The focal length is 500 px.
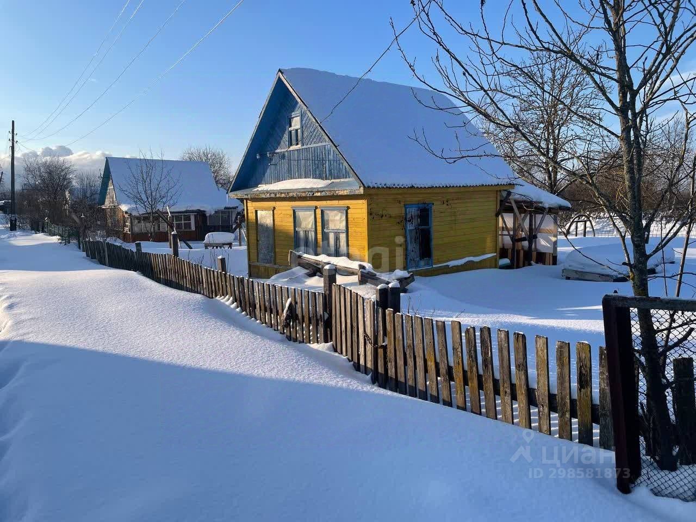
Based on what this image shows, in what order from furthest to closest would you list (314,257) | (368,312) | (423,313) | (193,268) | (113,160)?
1. (113,160)
2. (314,257)
3. (193,268)
4. (423,313)
5. (368,312)

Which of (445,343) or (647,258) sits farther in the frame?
(445,343)

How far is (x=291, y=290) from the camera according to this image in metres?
6.95

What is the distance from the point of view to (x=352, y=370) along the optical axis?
559 centimetres

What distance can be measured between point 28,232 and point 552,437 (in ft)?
165

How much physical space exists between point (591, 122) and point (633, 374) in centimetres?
168

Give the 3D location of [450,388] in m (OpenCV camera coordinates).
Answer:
(0.91, 1.14, 4.42)

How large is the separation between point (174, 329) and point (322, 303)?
200 cm

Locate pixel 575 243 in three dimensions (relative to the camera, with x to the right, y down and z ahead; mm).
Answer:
(12783, -962, 27859)

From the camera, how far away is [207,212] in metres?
36.5

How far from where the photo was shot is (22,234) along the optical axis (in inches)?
1610

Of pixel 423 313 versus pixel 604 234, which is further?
pixel 604 234

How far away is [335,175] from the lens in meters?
13.8

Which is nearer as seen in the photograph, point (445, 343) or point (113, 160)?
point (445, 343)

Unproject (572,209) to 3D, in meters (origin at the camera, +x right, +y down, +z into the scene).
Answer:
(10.40, -2.38, 22.94)

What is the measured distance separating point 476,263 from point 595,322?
845 cm

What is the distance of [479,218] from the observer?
1616 centimetres

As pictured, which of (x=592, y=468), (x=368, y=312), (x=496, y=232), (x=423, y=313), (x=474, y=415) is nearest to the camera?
(x=592, y=468)

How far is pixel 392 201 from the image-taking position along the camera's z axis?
13.4 meters

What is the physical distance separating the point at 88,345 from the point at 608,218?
5586 millimetres

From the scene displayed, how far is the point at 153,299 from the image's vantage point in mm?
8305

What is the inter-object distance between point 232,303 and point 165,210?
94.6 ft

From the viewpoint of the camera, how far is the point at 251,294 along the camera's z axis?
800 centimetres
